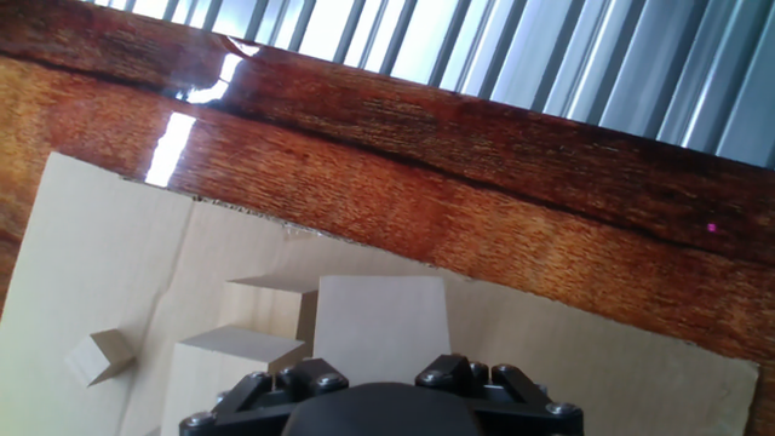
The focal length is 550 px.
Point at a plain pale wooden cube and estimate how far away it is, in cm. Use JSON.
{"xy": [230, 351], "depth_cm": 31.6}
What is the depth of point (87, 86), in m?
0.48
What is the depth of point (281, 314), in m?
0.37
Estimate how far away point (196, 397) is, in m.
0.31
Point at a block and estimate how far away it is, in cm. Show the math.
Position in the image: (101, 357)
Endpoints: (86, 337), (111, 375)
Size in pixels = √((111 - 86)² + (375 - 337)²) = 45 px
Real size ≈ 3.6 cm
Distance from the camera = focal length × real size / size in pixels = 550 × 3.6 / 45 = 44.0 cm
